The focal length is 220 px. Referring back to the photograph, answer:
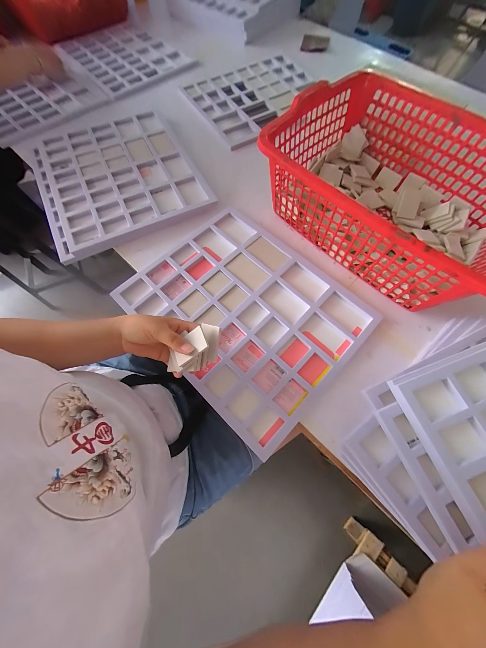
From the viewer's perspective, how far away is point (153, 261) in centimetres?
49.2

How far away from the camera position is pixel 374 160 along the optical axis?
570 mm

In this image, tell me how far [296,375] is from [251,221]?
366 millimetres

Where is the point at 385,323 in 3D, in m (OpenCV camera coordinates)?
(0.287, -0.001, 0.448)

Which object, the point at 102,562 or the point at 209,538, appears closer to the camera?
the point at 102,562

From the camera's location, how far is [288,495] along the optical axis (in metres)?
1.128

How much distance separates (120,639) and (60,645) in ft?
0.157

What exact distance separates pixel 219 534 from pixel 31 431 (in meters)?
1.280

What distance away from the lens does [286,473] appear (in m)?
1.180

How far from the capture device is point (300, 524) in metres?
1.042

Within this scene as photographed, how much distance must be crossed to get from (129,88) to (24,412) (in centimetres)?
118.1

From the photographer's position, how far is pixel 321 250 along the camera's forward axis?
50.4 cm

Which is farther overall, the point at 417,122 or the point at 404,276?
the point at 417,122

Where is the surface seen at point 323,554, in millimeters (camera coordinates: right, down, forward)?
(341, 978, 940)

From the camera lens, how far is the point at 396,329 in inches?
17.44

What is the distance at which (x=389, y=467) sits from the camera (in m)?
0.310

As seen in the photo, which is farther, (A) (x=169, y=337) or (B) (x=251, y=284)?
(B) (x=251, y=284)

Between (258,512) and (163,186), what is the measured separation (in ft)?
4.695

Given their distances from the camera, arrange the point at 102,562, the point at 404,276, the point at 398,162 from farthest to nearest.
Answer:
the point at 398,162, the point at 404,276, the point at 102,562

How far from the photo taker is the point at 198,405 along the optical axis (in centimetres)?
49.9

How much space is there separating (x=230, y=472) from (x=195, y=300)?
33.3cm

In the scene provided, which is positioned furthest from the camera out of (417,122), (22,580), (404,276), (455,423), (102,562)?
(417,122)

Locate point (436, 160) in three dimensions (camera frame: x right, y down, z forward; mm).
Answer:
(427, -362, 491)
